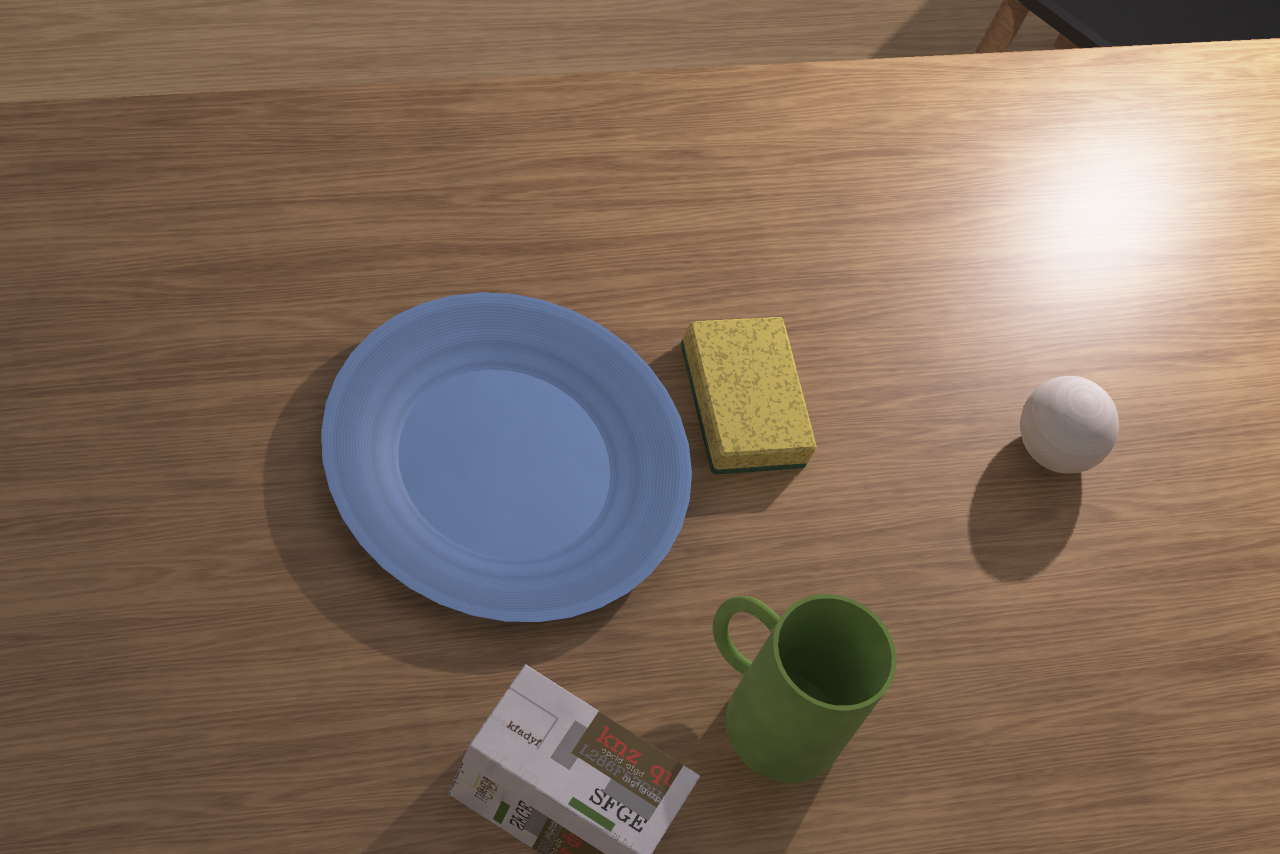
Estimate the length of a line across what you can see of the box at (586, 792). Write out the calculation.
Actual span: about 12.3 cm
Endpoints: (482, 726), (659, 839)
Span in pixels = sqrt((659 - 482)^2 + (839 - 726)^2) = 210 px
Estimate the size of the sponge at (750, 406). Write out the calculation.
Actual span: about 10.8 cm
Endpoints: (730, 319), (766, 470)
Span in pixels = sqrt((766 - 730)^2 + (470 - 319)^2) = 155 px
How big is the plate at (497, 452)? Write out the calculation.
Actual span: about 24.3 cm
Endpoints: (341, 369), (671, 544)
Span in pixels = sqrt((671 - 341)^2 + (544 - 369)^2) = 374 px
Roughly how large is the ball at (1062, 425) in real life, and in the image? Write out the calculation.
Actual span: about 6.5 cm
Endpoints: (1020, 425), (1118, 425)
Span in pixels = 1118 - 1020 = 98 px
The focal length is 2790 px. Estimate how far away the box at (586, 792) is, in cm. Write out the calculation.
Depth = focal length * actual span / span in pixels = 2790 * 12.3 / 210 = 163.4 cm
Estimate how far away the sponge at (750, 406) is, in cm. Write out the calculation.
Depth = focal length * actual span / span in pixels = 2790 * 10.8 / 155 = 194.4 cm
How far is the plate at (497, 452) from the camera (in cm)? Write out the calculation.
Depth = focal length * actual span / span in pixels = 2790 * 24.3 / 374 = 181.3 cm
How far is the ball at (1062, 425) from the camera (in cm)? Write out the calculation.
Depth = focal length * actual span / span in pixels = 2790 * 6.5 / 98 = 185.1 cm
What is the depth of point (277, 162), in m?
1.904
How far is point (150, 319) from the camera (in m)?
1.819
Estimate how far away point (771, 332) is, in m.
1.894
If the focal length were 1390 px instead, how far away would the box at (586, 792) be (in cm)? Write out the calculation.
Depth = focal length * actual span / span in pixels = 1390 * 12.3 / 210 = 81.4 cm
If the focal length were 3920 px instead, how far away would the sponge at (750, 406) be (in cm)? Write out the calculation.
Depth = focal length * actual span / span in pixels = 3920 * 10.8 / 155 = 273.1 cm
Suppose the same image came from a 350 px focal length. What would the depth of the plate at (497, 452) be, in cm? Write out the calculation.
Depth = focal length * actual span / span in pixels = 350 * 24.3 / 374 = 22.7 cm
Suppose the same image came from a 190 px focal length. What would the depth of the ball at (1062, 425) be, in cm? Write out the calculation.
Depth = focal length * actual span / span in pixels = 190 * 6.5 / 98 = 12.6 cm
